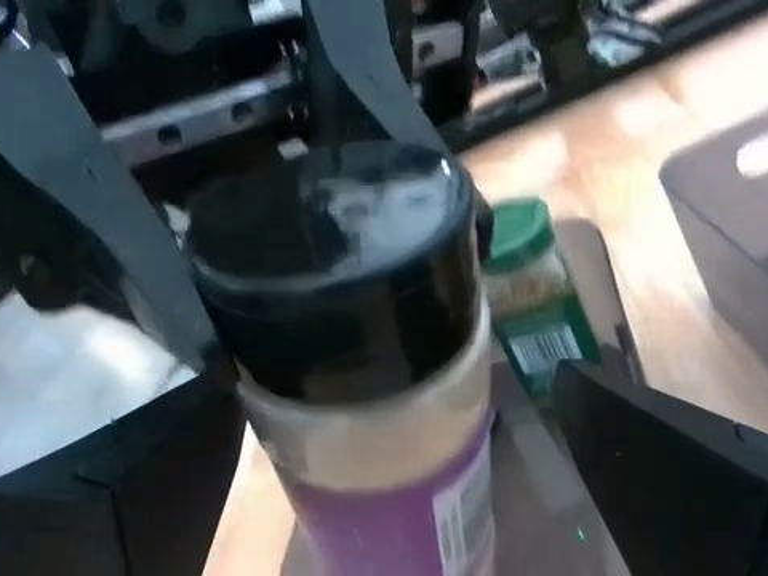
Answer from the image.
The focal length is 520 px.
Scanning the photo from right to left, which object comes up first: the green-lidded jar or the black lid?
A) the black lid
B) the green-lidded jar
B) the green-lidded jar

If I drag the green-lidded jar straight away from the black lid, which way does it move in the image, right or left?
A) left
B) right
B) right

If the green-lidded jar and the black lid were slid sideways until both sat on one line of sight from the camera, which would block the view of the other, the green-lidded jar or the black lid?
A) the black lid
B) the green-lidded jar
A) the black lid

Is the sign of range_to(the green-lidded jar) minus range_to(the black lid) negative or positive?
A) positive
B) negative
A) positive

